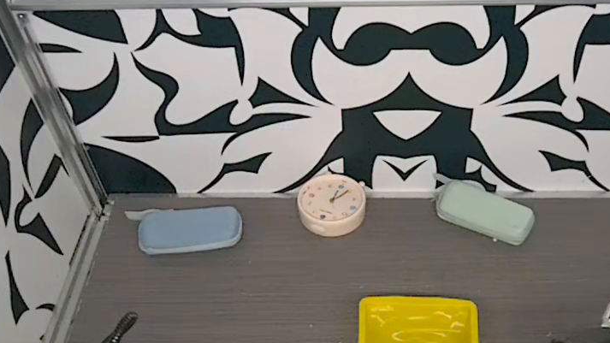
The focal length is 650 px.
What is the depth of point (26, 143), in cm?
106.2
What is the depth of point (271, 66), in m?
1.074
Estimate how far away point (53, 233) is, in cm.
113.4
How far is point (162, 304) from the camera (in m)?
1.149
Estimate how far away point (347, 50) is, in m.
1.054
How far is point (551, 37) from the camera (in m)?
1.035
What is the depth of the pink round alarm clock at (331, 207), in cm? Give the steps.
Edges: (295, 207), (367, 207)
Actual size ~ 13.1 cm
Size in pixels = 367 - 295 = 72 px
Distance = focal length * actual size / size in pixels = 650 * 13.1 / 72 = 118.3 cm
